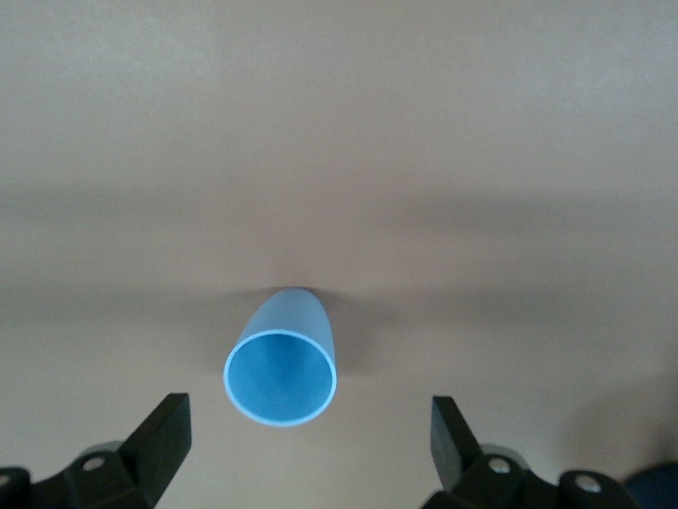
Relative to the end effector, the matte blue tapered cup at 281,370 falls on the left.
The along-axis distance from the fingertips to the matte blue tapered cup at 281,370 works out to 169 mm.
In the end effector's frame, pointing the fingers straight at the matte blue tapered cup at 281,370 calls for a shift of 37 mm to the left and 54 mm down.
